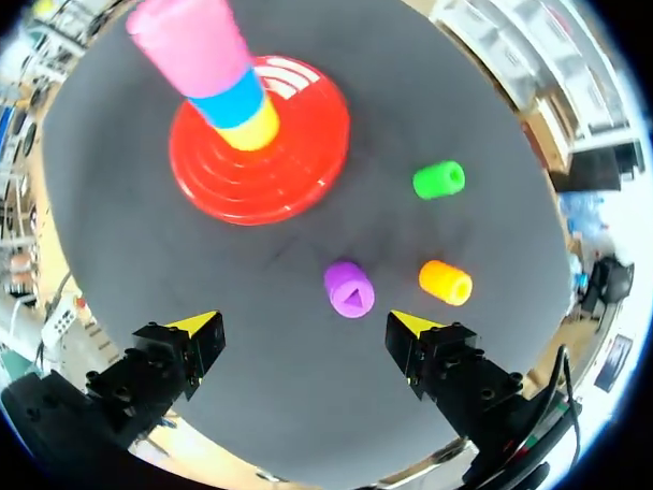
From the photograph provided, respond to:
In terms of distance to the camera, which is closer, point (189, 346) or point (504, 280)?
point (189, 346)

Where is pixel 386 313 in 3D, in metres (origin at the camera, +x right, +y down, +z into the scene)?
(0.062, 0.070, 0.222)

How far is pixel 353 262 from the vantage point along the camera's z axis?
21.3 cm

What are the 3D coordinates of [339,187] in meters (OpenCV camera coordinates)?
(0.013, -0.052, 0.203)

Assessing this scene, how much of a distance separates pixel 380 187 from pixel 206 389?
0.32 m

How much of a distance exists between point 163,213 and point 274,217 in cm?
12.7

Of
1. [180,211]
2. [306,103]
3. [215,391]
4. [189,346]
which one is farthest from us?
[215,391]

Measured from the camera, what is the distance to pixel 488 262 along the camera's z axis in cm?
22.7

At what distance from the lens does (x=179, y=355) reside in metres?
0.06

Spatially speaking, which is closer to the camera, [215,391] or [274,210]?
[274,210]

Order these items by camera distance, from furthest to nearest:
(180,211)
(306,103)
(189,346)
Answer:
1. (180,211)
2. (306,103)
3. (189,346)

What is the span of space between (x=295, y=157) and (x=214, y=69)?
0.11 metres

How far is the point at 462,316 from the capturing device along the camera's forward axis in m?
0.23

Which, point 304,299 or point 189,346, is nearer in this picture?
point 189,346

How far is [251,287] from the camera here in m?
0.21

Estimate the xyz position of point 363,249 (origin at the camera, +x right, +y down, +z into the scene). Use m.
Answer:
(0.035, 0.005, 0.212)

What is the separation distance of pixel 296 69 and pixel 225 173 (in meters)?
0.12

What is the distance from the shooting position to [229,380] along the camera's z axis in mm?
218

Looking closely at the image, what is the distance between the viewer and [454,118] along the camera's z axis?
0.20m

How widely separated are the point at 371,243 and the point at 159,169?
0.773 ft

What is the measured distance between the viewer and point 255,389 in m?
0.22

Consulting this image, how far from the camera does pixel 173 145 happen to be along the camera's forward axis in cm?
16.4

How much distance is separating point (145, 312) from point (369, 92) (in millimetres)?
357
